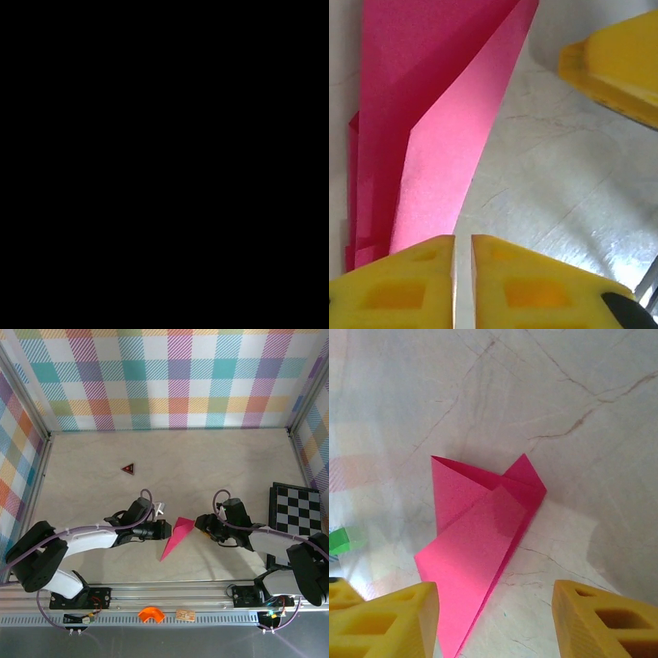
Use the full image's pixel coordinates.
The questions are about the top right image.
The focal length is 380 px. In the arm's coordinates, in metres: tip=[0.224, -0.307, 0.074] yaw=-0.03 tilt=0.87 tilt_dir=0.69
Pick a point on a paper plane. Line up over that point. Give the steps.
Paper plane: pixel (438, 130)
Going straight down, the gripper lands at: (368, 224)
Error right in the picture ~ 0.021 m
Error up in the picture ~ 0.032 m
Picture right, in the arm's axes = (cos(yaw), sin(yaw)) = (cos(-0.03), sin(-0.03)) = (1.000, -0.030)
Picture up, in the arm's axes = (-sin(yaw), cos(yaw)) = (0.030, 1.000)
Move = error right * picture right + error up * picture up = 0.021 * (1.000, -0.030) + 0.032 * (0.030, 1.000) = (0.022, 0.031) m
Target = tip + move = (0.224, -0.307) + (0.022, 0.031) = (0.246, -0.276) m
Length of the move = sqrt(0.022**2 + 0.031**2) = 0.038 m
Lined up to begin with (within 0.02 m)? 0.038 >= 0.02, so no
